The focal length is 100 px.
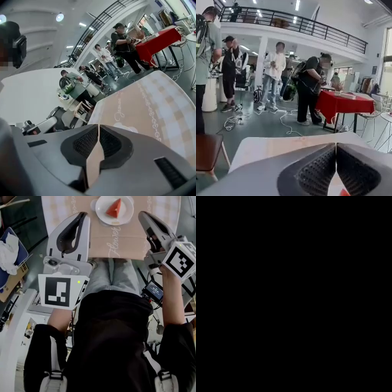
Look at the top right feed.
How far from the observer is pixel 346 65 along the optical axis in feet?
17.474

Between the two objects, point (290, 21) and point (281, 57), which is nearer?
point (281, 57)

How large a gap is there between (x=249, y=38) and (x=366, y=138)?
5.682 metres

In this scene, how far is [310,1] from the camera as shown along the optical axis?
3.901 m

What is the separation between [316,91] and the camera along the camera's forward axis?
68.70 inches

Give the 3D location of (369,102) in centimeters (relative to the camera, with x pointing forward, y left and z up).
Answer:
(124.0, -112.8, -7.9)

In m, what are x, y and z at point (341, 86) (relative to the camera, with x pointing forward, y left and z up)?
(1.322, -0.666, 0.169)

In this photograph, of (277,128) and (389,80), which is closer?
(277,128)

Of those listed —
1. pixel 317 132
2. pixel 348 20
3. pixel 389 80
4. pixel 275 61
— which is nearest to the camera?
pixel 317 132

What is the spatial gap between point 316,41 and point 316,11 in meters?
1.741

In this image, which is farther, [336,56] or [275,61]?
[336,56]

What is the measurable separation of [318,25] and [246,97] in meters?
4.317

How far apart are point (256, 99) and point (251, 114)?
0.856 m

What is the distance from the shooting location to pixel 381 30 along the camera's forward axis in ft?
10.138

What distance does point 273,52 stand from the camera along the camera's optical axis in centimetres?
244.6

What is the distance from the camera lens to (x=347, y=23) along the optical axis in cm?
396.3

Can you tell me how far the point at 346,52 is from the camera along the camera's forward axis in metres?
4.159

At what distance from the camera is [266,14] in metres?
3.975

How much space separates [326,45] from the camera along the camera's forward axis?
4.131 metres

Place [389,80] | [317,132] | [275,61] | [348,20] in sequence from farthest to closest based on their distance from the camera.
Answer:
[348,20]
[389,80]
[275,61]
[317,132]

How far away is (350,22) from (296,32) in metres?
3.006

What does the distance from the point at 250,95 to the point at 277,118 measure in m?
2.132

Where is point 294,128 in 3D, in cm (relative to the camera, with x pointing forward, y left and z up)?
(187.7, 1.1, -56.5)
